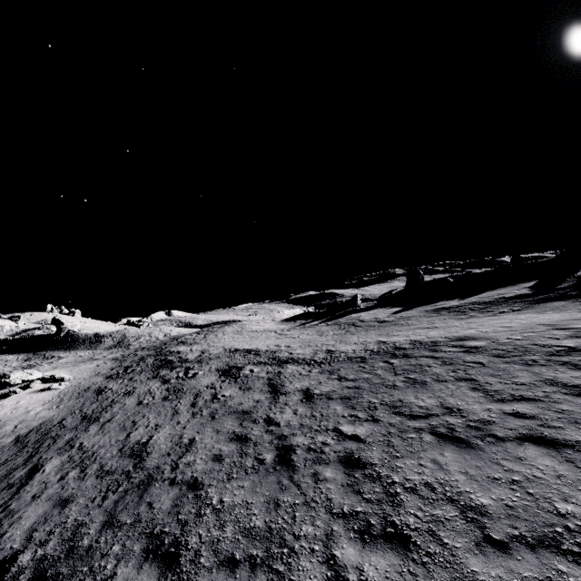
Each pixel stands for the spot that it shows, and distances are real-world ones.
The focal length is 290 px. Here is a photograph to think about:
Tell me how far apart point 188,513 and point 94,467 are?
5827mm

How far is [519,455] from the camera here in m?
5.84

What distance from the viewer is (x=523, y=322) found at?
1684 cm

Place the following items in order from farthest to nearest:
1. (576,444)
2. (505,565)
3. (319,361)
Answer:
1. (319,361)
2. (576,444)
3. (505,565)

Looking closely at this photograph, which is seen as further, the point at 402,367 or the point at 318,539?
the point at 402,367

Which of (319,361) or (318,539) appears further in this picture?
(319,361)

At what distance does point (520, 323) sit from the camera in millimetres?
16781

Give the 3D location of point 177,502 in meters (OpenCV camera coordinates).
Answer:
(-2.74, 5.13, 7.03)

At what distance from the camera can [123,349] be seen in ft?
137

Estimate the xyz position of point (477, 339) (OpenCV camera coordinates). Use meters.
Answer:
(9.87, 2.57, 15.37)

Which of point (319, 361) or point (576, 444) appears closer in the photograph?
point (576, 444)

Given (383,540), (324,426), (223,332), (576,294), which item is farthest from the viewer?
(223,332)

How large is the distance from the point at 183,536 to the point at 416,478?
484 centimetres

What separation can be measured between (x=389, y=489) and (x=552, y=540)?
2.43m

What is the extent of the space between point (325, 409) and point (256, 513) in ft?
15.7

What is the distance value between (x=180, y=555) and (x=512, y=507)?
231 inches

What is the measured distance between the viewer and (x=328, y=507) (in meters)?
5.68

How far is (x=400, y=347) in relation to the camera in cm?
1742

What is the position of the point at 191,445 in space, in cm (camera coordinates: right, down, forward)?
(-343, 534, 1002)

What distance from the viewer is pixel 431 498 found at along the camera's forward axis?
5266 millimetres

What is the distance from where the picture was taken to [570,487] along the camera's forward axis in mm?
4840

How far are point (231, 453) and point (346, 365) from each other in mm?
8419

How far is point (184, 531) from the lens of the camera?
6.00 m
